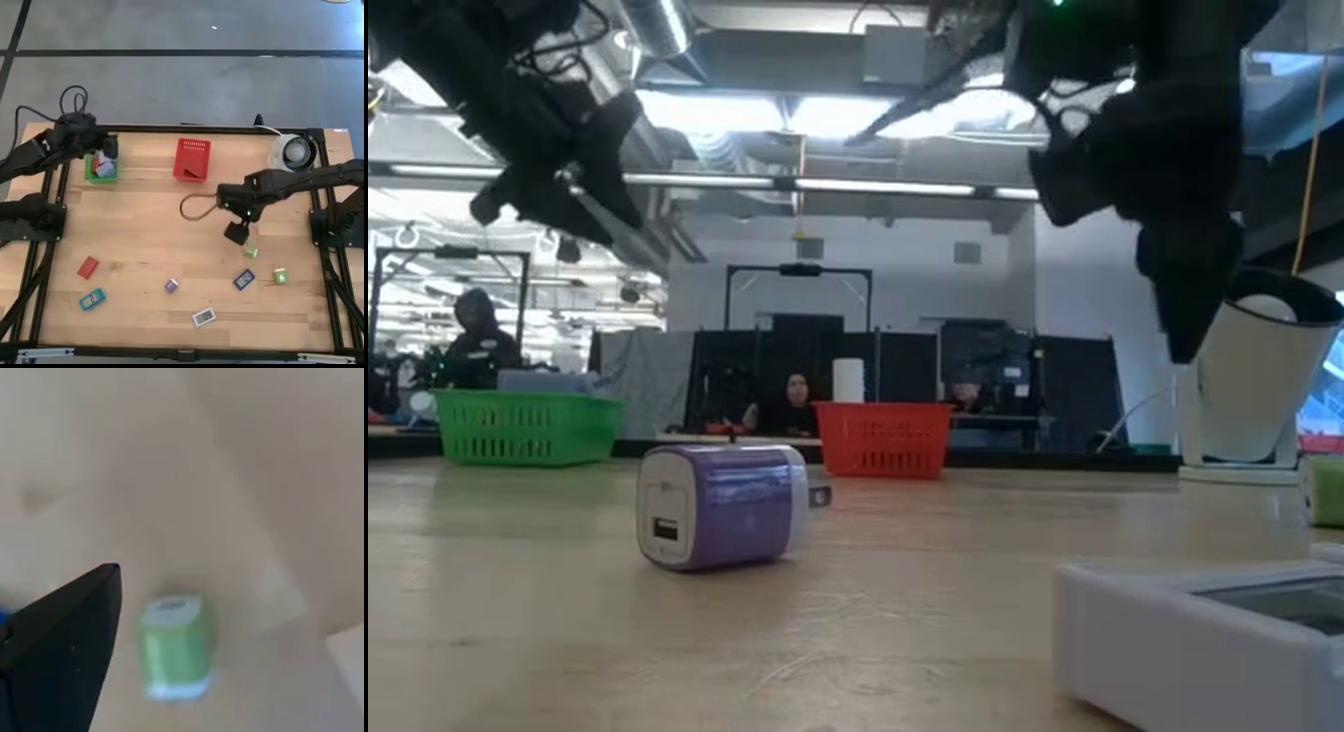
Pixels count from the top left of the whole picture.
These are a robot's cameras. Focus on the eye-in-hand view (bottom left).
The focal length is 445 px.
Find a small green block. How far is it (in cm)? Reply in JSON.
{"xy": [175, 646], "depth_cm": 18.5}
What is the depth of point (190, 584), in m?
0.206
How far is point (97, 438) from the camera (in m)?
0.191
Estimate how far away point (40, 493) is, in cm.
20.2
